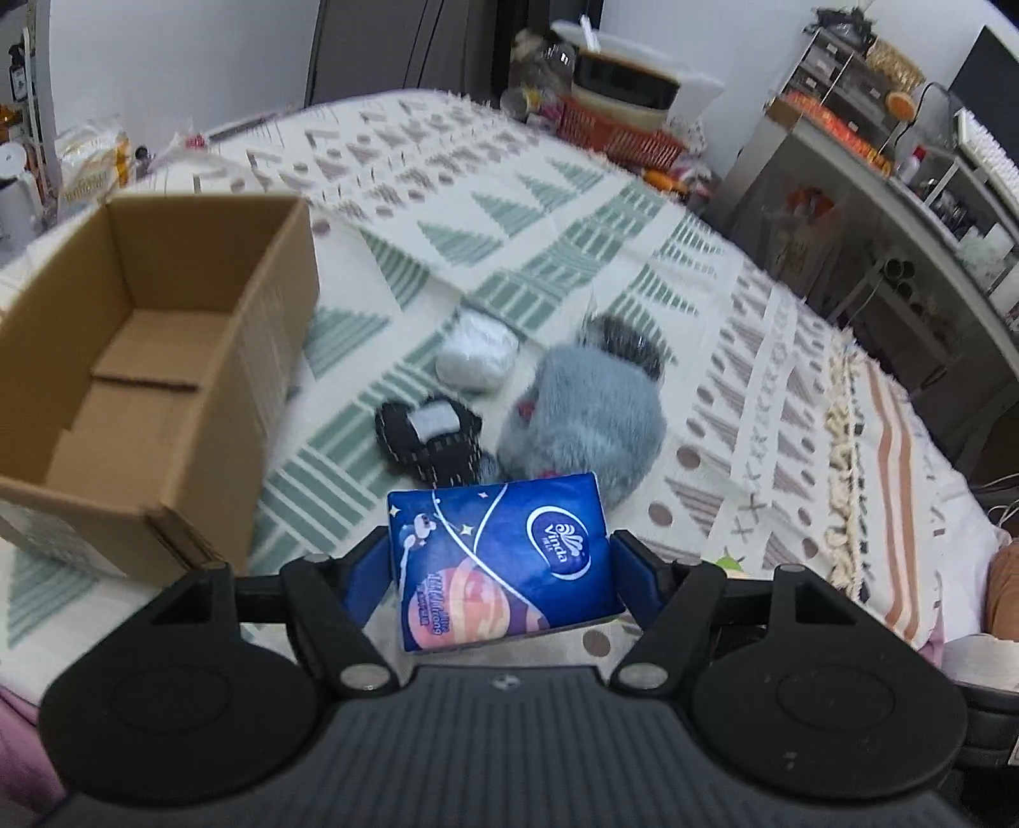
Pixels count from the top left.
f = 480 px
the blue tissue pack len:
64 mm
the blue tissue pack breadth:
46 mm
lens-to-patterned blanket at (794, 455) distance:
362 mm
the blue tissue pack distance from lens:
133 mm
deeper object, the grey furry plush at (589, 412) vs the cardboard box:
The cardboard box
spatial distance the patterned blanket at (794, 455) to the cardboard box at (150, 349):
509 mm
